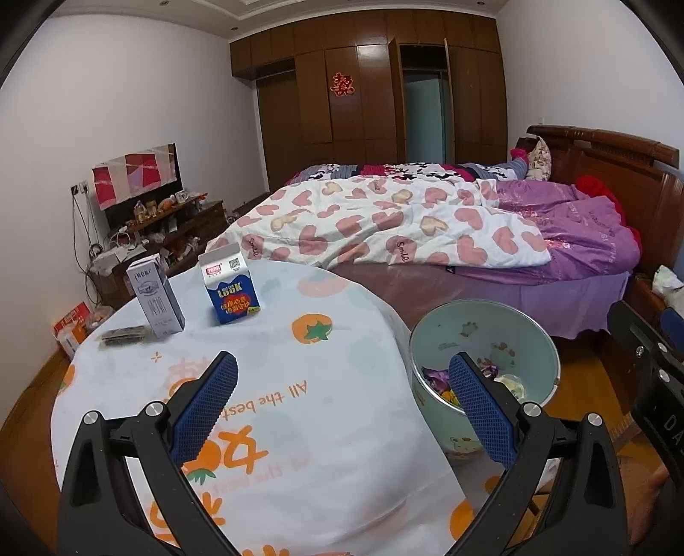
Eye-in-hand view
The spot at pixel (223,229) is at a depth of 253.2 centimetres.
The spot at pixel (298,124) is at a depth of 343.1 centimetres.
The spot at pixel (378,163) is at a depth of 307.3 centimetres.
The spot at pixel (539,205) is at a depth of 103.7 centimetres.
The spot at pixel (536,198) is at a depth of 105.2 centimetres.
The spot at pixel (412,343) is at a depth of 32.9 centimetres.
